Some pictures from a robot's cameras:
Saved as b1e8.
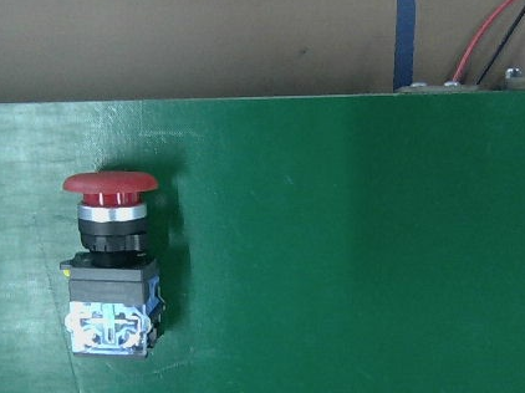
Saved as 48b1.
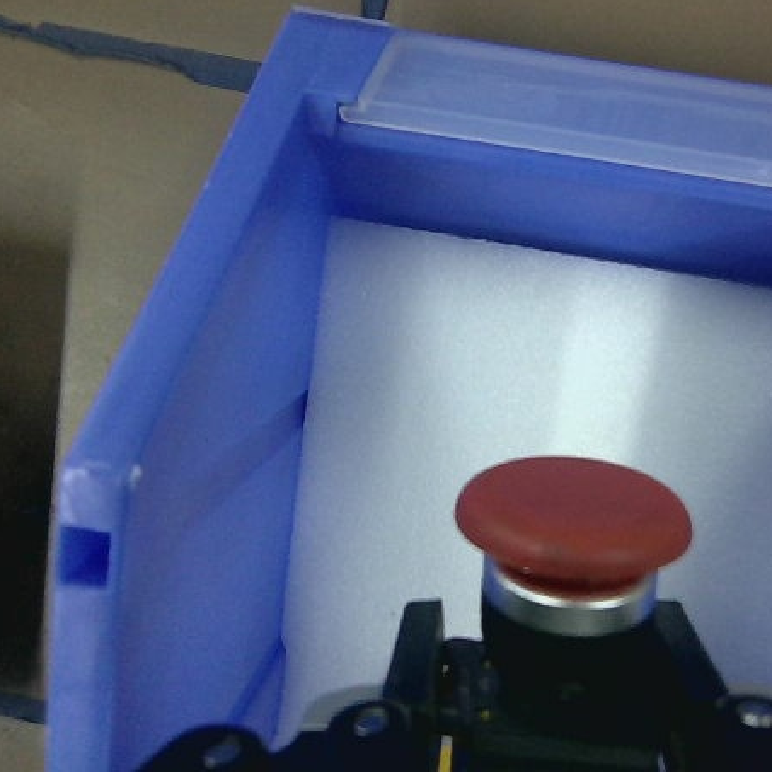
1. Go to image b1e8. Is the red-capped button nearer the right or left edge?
left
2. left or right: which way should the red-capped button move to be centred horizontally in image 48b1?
left
